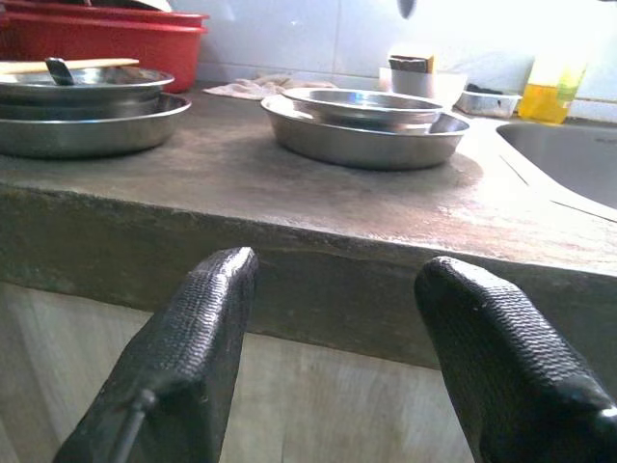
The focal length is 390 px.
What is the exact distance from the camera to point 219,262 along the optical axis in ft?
0.28

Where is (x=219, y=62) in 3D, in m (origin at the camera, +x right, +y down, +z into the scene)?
(-0.175, -0.324, 0.749)

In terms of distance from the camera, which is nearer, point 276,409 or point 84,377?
point 276,409

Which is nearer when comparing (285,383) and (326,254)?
(326,254)

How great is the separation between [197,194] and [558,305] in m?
0.20

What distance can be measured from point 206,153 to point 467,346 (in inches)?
11.05

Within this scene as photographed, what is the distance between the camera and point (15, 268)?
10.27 inches

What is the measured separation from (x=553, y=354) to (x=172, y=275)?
212mm

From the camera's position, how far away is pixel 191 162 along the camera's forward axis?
293mm

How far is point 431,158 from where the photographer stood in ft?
1.03

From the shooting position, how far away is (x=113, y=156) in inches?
11.54

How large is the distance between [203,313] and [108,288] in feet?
0.71

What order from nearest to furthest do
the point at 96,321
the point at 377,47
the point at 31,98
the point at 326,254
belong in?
the point at 326,254
the point at 31,98
the point at 96,321
the point at 377,47

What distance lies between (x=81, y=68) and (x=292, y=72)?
17.98 inches

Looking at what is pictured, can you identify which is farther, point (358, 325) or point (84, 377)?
point (84, 377)

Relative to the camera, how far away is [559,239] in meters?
0.22

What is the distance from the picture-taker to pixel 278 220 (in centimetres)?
21.1

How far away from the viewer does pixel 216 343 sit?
6.4 centimetres

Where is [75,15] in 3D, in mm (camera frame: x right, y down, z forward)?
(-282, -259, 469)

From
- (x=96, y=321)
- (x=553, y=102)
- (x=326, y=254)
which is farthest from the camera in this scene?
(x=553, y=102)

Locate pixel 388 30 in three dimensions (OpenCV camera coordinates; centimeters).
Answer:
(13.5, -34.5, 67.0)

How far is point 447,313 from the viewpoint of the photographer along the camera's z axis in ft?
0.28

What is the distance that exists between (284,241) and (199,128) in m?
0.24
